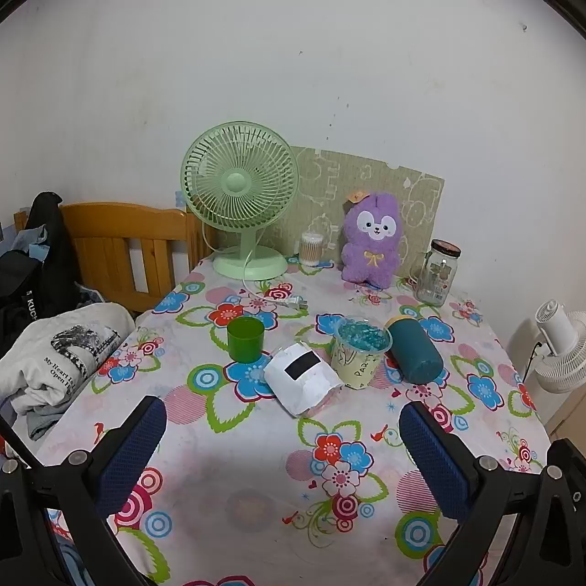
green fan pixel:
(239, 196)
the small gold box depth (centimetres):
not in view
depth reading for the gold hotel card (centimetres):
no gold hotel card visible
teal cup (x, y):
(415, 349)
